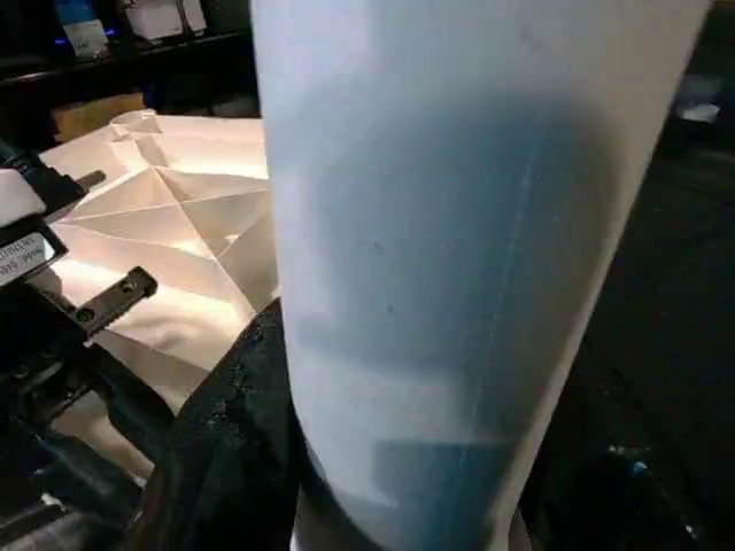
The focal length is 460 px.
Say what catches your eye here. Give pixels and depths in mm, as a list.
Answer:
- leg [461,230]: 47 mm

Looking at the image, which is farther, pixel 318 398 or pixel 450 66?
pixel 318 398

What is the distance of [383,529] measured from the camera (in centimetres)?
7.1

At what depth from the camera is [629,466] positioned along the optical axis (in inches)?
2.36

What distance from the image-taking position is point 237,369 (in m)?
0.07

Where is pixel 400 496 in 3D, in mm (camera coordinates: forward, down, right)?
(67, 32, 5)

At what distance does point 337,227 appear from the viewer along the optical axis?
0.168 feet

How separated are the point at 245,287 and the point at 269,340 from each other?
0.743 ft

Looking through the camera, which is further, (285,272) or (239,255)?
(239,255)

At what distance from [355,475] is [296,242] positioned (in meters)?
0.04

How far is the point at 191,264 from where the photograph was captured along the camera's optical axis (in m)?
0.30

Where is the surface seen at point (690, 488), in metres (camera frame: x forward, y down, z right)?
(0.057, 0.026, 0.041)

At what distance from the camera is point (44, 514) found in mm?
192

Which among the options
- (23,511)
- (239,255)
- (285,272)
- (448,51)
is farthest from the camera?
(239,255)

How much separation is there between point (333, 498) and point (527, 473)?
0.103 feet

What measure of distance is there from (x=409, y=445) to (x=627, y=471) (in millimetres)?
29

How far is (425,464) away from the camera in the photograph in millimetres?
63

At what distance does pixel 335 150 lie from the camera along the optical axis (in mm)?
47
